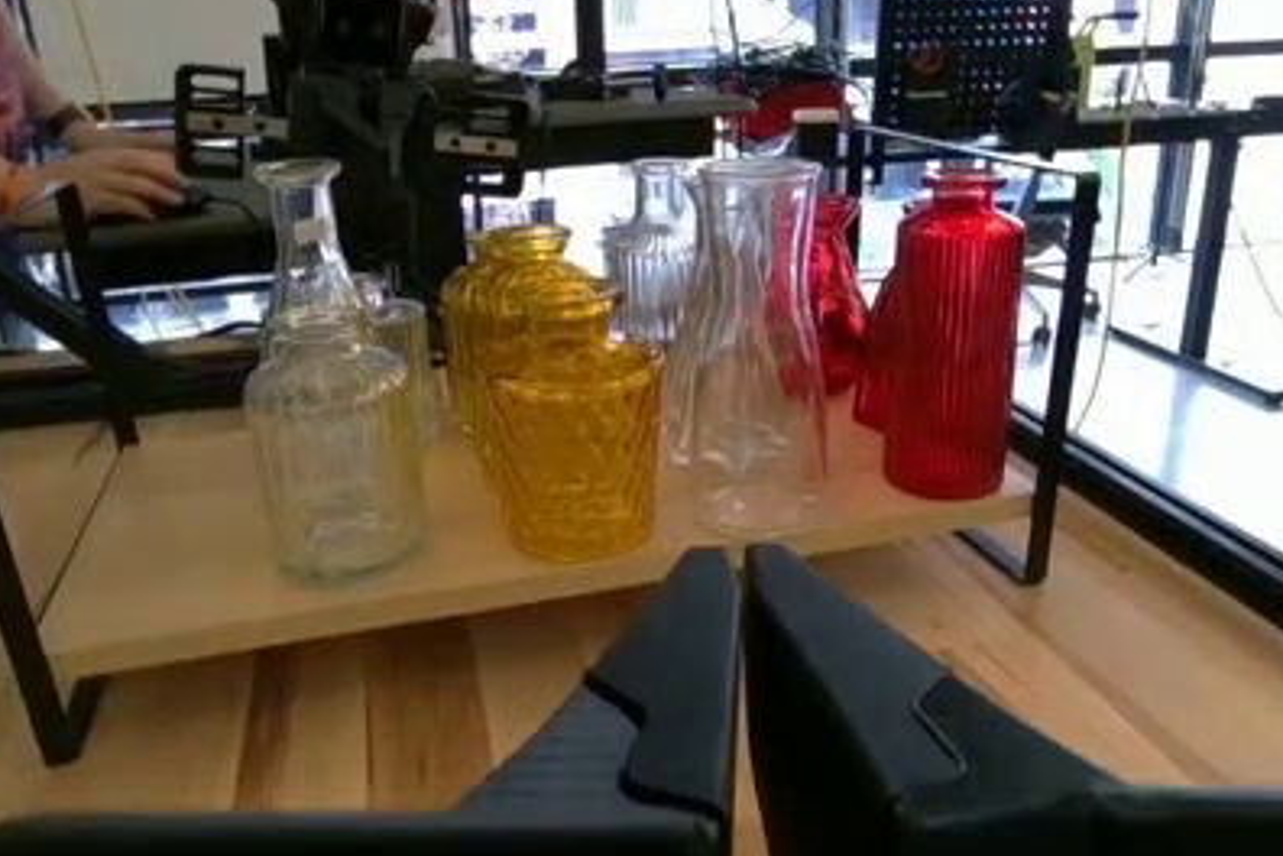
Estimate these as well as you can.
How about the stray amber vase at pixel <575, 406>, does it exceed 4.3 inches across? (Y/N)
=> N
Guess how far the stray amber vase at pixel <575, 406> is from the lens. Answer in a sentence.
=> That's 15.5 inches.
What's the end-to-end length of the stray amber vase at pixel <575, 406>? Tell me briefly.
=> Best guess, 4.2 inches.
